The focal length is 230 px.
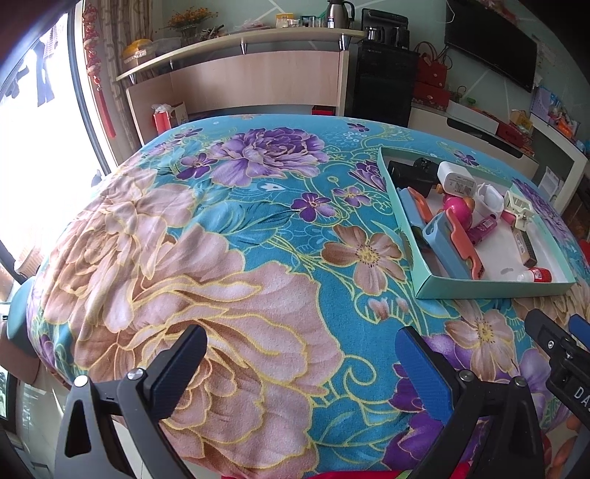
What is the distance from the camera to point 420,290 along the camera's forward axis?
16.0 centimetres

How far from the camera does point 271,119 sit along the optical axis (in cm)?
43.0

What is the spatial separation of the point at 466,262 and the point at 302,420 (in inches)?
6.94

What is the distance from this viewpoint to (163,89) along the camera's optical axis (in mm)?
1031

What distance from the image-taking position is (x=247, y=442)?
0.105 meters

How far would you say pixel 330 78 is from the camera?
1077 mm

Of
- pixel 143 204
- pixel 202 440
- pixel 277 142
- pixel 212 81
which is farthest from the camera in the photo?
pixel 212 81

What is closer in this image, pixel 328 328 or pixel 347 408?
pixel 347 408

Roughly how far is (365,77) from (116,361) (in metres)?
1.457

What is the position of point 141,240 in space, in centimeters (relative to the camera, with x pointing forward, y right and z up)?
(20.8, -17.7, 2.2)

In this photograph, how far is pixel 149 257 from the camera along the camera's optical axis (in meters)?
0.194

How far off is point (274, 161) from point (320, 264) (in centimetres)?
19.5

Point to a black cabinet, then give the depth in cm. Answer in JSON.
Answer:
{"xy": [384, 81], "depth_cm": 91.1}

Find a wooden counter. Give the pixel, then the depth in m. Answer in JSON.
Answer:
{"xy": [251, 77], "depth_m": 1.112}

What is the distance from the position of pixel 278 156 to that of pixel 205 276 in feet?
0.725

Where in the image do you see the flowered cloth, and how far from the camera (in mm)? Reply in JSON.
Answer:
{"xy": [221, 240], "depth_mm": 205}

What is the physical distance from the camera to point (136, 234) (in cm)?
21.4

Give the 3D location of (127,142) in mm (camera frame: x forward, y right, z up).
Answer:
(1023, -1138, 776)

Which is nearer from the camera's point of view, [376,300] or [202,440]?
[202,440]

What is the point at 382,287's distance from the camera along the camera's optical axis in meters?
0.174
